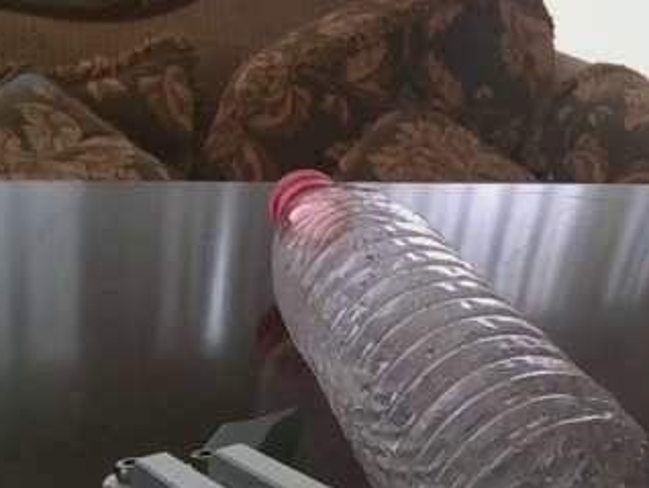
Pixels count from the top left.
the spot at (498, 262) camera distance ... 41.6 cm
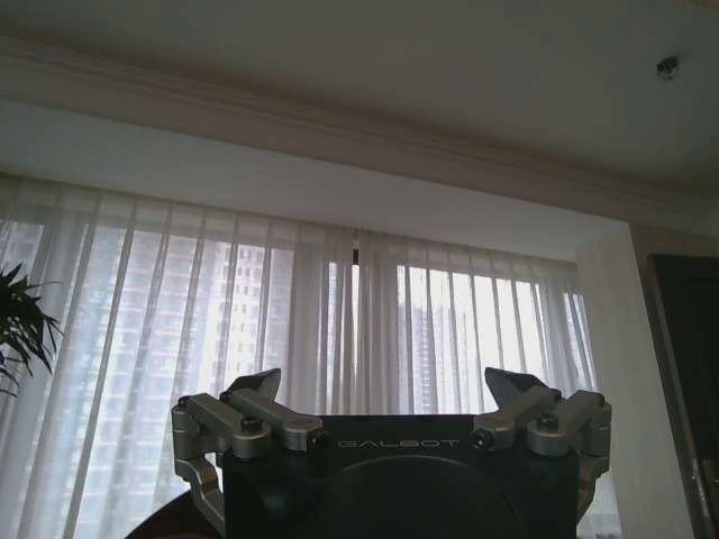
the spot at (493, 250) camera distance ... 321.6 cm
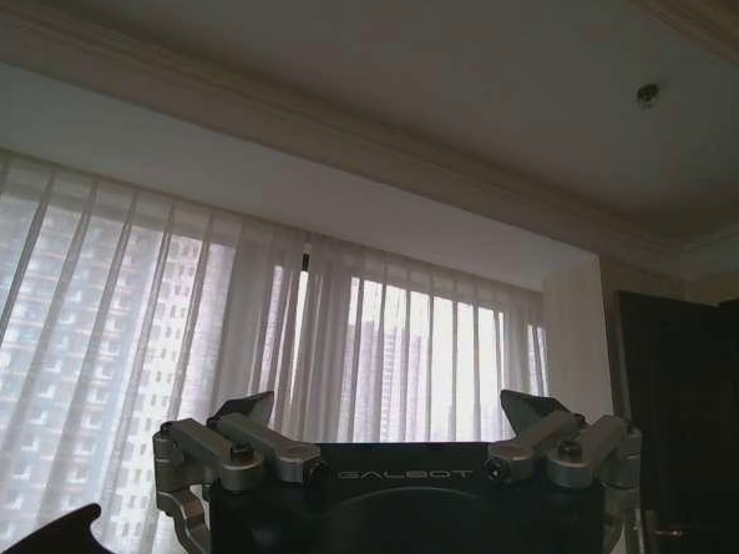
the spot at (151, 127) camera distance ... 184.9 cm
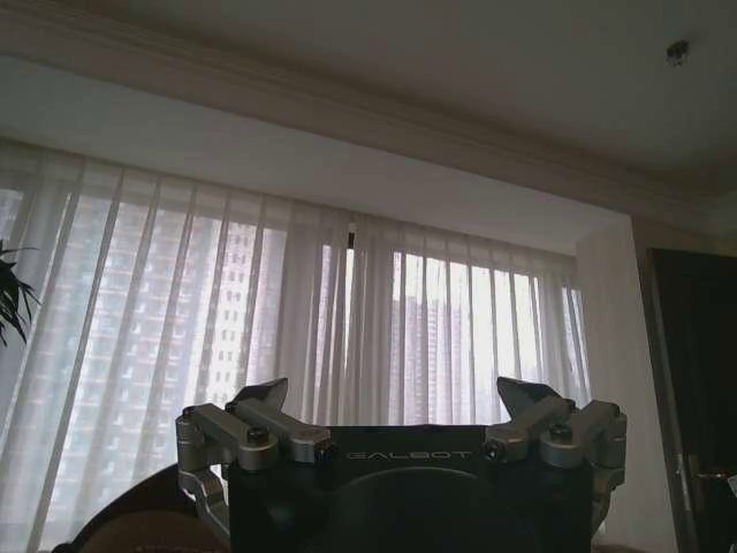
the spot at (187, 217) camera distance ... 246.2 cm
